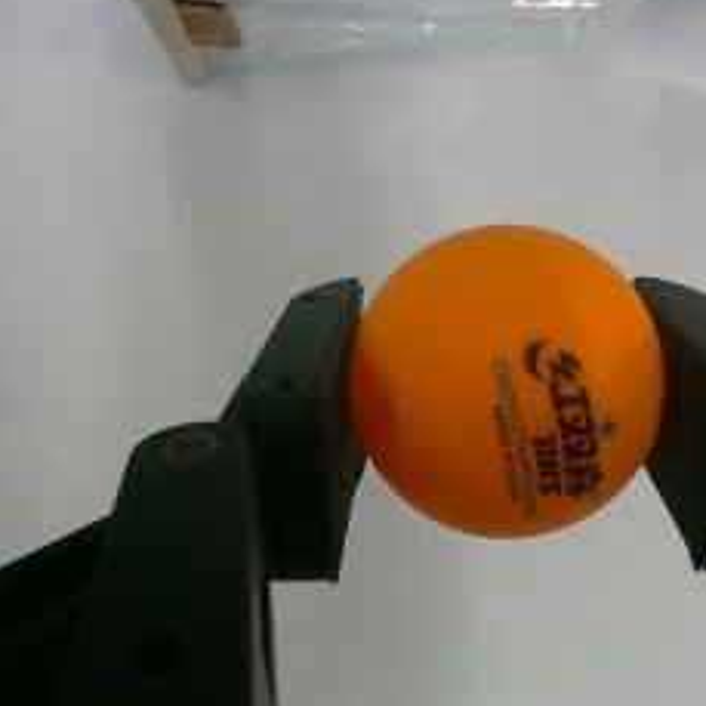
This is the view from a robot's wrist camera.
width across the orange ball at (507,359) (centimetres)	4.0
